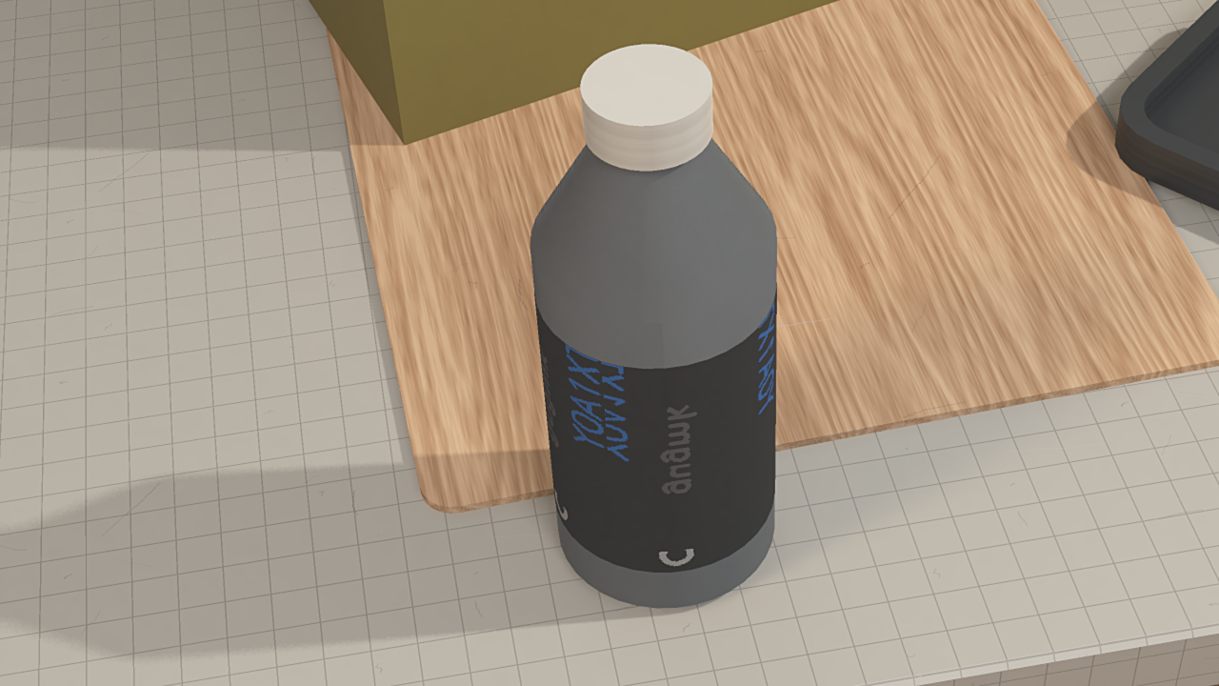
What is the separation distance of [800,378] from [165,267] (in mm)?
207

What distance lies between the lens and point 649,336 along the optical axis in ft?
1.661

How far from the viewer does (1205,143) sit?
0.697 meters

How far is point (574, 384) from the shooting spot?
0.529m

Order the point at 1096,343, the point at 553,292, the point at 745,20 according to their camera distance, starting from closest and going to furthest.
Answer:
1. the point at 553,292
2. the point at 1096,343
3. the point at 745,20

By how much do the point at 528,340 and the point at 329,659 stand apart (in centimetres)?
12.6

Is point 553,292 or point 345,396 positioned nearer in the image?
point 553,292

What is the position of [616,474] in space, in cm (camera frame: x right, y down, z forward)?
(0.2, 3.3, 54.3)

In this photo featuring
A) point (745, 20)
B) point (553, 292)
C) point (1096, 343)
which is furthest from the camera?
point (745, 20)

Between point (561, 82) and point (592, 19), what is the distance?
25mm

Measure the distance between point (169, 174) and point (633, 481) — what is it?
25.1cm

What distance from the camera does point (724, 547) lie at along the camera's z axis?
56.6cm

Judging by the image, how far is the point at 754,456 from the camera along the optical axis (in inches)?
21.74

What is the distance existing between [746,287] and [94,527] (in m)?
0.215

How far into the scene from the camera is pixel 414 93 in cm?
70.9

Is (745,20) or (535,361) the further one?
(745,20)

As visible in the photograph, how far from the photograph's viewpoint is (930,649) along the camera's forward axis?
1.860 ft

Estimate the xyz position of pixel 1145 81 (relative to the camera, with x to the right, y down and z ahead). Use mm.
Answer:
(174, -85, 702)

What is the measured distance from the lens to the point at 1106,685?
0.576 metres

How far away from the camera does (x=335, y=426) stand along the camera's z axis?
0.634 meters

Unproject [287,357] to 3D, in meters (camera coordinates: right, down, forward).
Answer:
(-0.098, 0.004, 0.656)

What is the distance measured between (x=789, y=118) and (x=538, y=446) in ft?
0.542
